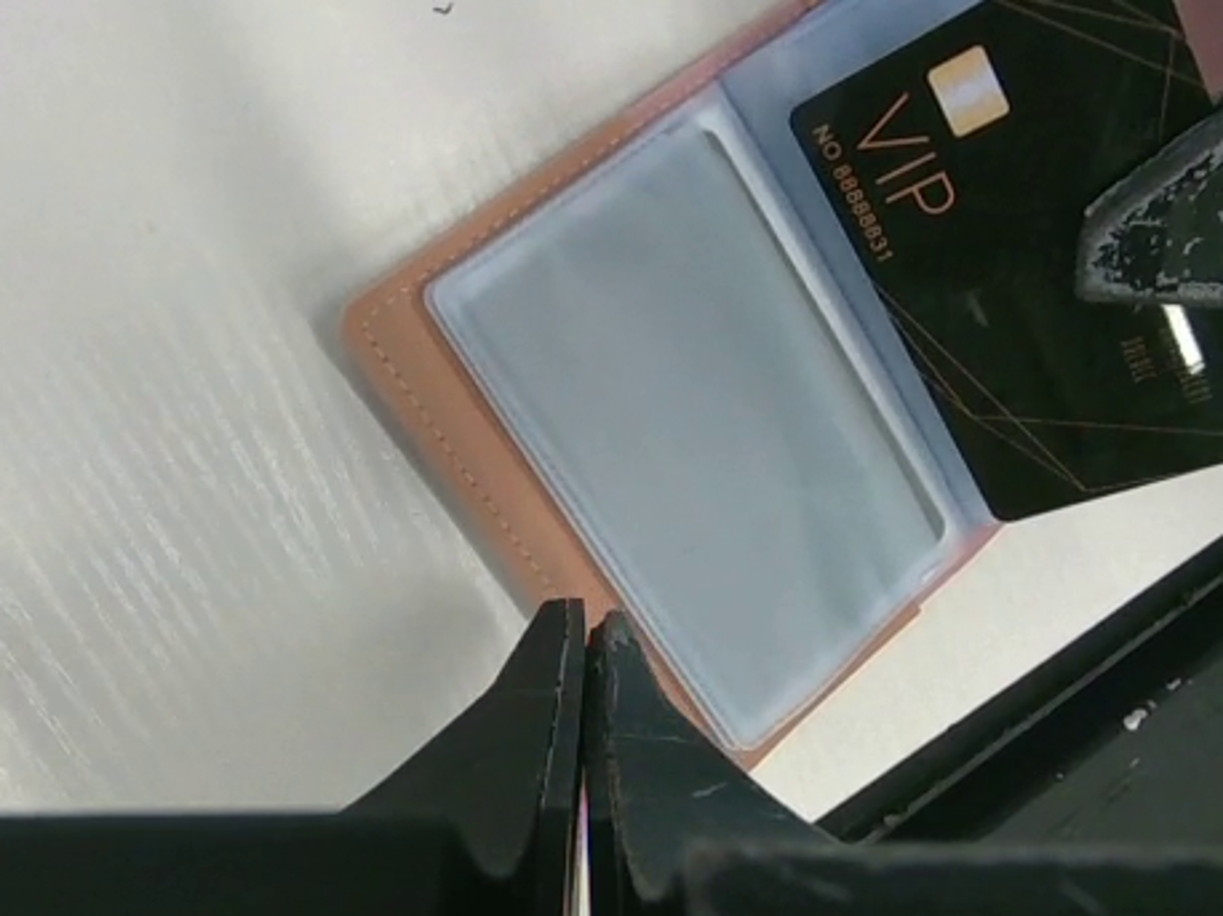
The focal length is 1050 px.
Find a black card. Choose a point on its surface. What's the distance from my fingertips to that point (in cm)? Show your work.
Where the fingertips would meet: pixel (580, 638), depth ≈ 14.9 cm
Black card: pixel (962, 156), depth ≈ 16.3 cm
Ahead = object depth − fingertip depth = 16.3 − 14.9 = 1.4 cm
Right of the fingertips ≈ 6.0 cm
Down from the fingertips ≈ -7.4 cm
Total distance = √(ahead² + right² + down²) = √(1.4² + 6.0² + (-7.4)²) = 9.6 cm
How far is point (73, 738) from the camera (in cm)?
15.0
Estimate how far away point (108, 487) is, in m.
0.149
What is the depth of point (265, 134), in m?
0.154
